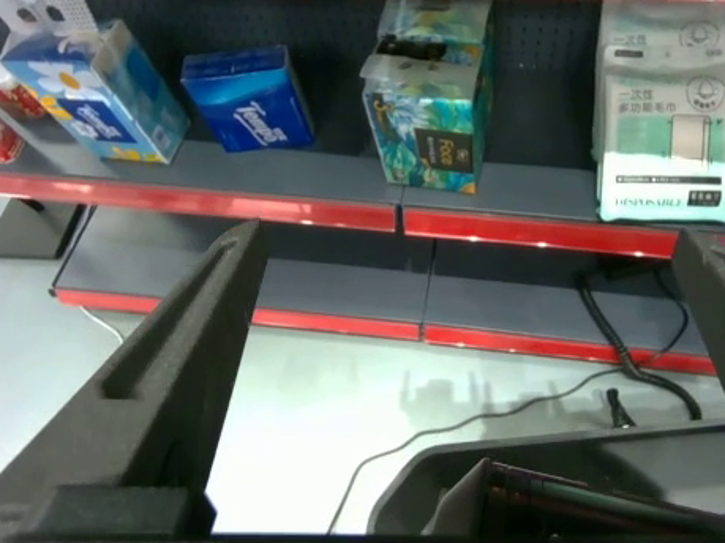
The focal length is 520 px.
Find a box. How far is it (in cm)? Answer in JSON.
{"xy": [240, 84], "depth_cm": 69.8}
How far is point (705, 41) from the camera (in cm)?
70.6
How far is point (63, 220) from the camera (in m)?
1.484
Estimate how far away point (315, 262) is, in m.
1.141
